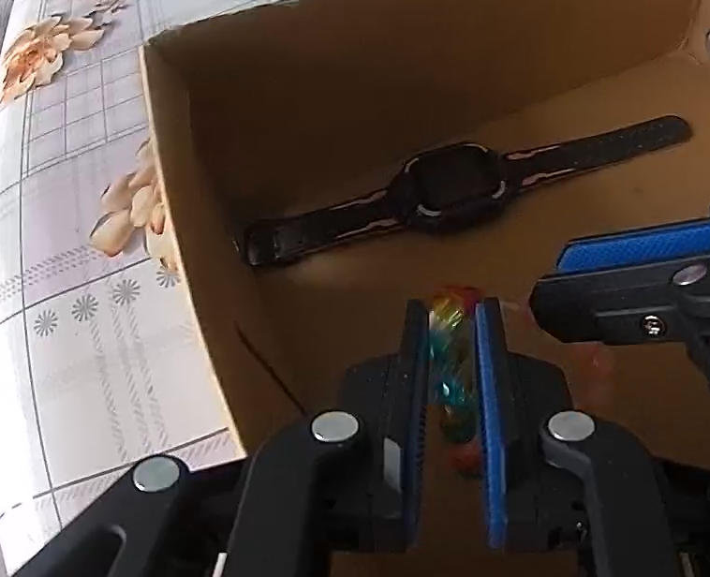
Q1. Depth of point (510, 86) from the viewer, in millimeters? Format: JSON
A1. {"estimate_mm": 270}

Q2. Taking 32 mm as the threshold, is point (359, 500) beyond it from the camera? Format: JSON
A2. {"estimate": true}

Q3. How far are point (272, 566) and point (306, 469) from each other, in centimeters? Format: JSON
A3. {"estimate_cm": 1.7}

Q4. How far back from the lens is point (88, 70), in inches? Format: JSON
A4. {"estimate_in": 14.4}

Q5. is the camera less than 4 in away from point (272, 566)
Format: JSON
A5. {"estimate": true}

